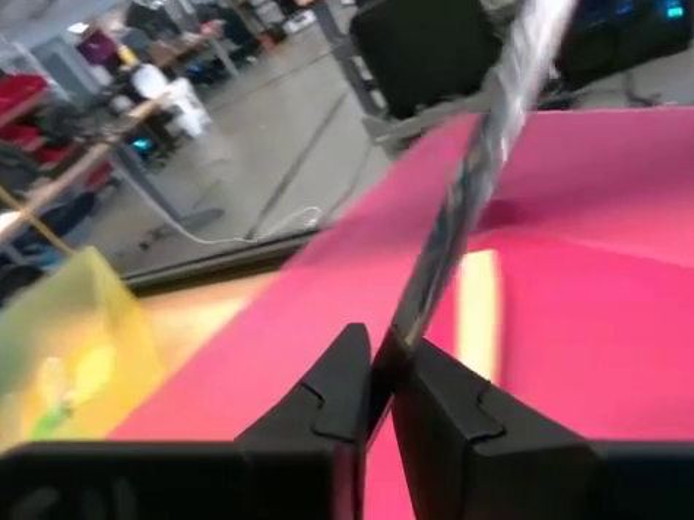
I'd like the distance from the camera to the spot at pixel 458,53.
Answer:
around 217 cm
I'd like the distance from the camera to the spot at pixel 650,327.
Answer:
around 18 cm
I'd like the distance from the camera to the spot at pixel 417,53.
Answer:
around 220 cm
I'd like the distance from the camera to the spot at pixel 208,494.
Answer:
around 3 cm
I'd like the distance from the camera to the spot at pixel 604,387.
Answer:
around 17 cm
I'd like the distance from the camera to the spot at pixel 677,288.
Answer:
around 18 cm
